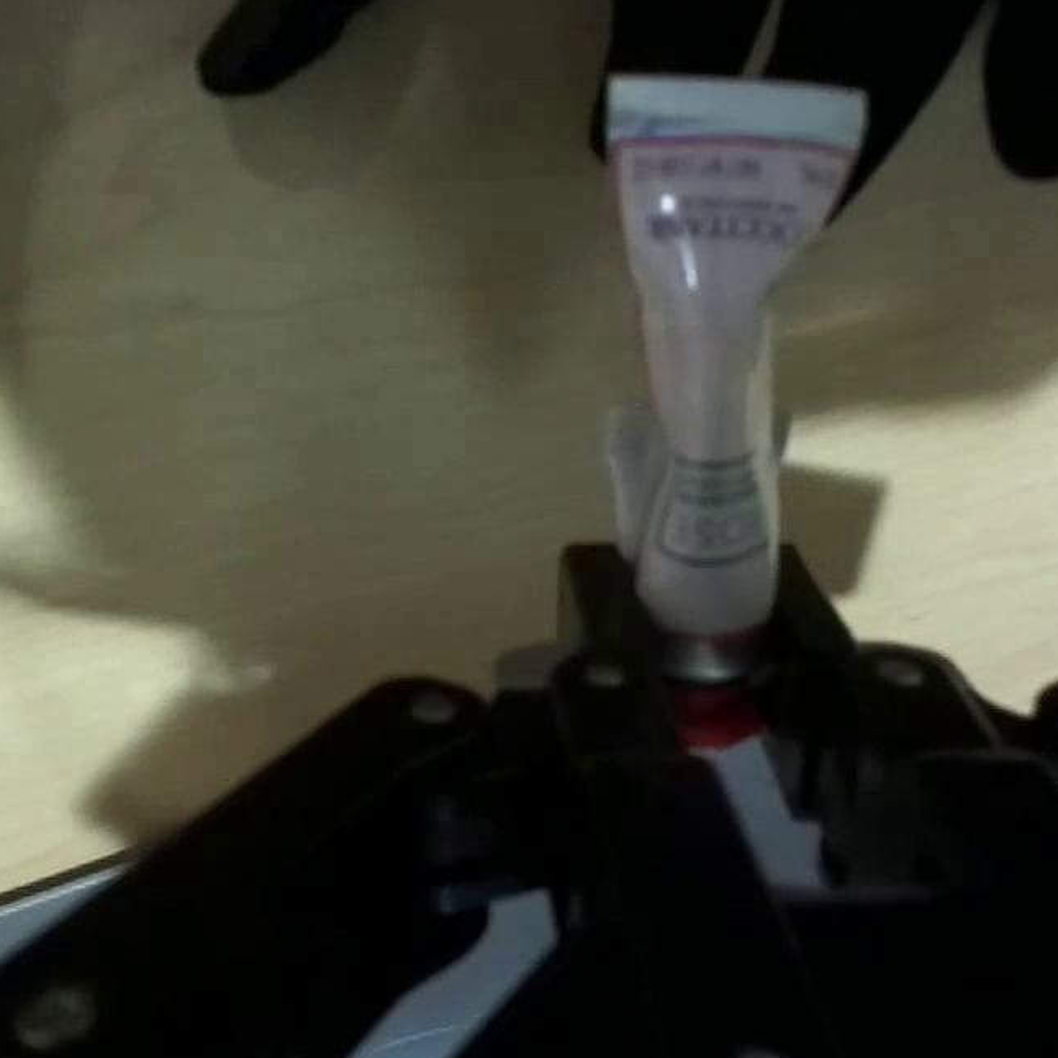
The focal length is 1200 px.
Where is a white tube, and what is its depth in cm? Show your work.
Location: (731, 148)
Endpoints: (715, 638), (737, 80)
Size in the image = sqrt((737 - 715)**2 + (638 - 80)**2) = 558 px
Physical size ~ 7.0 cm
Distance = focal length * physical size / size in the image = 1200 * 7.0 / 558 = 15.1 cm
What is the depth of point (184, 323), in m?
0.194
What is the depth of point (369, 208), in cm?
18.8
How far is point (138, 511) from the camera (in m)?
0.215
